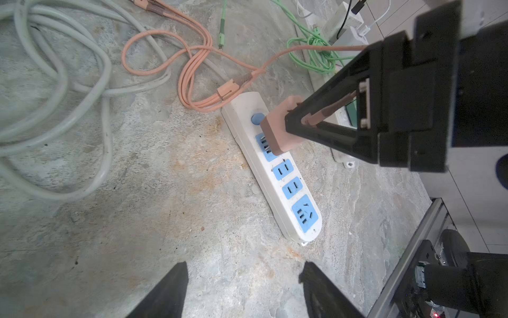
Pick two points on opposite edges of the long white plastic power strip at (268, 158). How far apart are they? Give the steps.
True size ≈ 18.4 cm
Endpoints: (237, 96), (310, 241)
Apparent size = √((310 − 237)² + (241 − 96)²) = 162 px
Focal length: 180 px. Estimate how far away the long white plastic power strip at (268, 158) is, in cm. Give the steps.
Distance = focal length × true size / apparent size = 180 × 18.4 / 162 = 20.4 cm
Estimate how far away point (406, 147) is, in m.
0.100
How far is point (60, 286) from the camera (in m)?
0.124
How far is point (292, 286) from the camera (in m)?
0.211
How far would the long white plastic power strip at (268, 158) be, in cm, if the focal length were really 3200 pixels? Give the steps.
Distance = focal length × true size / apparent size = 3200 × 18.4 / 162 = 363.5 cm
